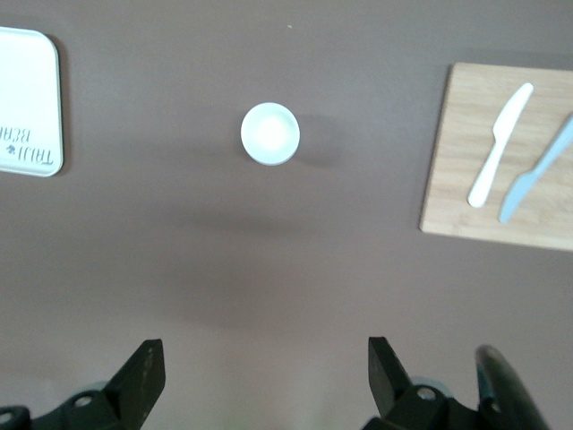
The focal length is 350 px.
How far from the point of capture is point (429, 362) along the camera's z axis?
22.86 inches

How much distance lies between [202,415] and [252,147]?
1.736ft

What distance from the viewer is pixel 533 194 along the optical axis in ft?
1.606

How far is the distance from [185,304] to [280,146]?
1.106 ft

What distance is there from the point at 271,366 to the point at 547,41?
0.644 metres

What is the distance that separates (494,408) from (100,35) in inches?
24.78

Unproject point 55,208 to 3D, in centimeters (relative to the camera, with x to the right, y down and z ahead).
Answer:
(-40.2, -1.4, 59.1)

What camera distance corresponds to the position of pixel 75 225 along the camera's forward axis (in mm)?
594

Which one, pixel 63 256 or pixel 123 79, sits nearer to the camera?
pixel 123 79

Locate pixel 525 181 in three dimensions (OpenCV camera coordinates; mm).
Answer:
(336, -50, 486)

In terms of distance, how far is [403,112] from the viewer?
49.3 centimetres

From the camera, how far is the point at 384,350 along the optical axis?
132 mm

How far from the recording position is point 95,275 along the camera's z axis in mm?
613

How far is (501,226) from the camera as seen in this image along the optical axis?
1.659 ft

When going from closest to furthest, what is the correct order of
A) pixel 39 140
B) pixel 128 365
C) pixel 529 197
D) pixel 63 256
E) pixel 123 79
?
1. pixel 128 365
2. pixel 529 197
3. pixel 123 79
4. pixel 39 140
5. pixel 63 256

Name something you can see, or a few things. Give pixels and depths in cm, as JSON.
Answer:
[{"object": "tray", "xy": [28, 104], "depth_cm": 55.0}, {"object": "wooden cutting board", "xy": [457, 178], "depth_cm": 49.7}]

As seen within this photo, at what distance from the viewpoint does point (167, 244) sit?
58.3 centimetres

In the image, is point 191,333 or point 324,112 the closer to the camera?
point 324,112
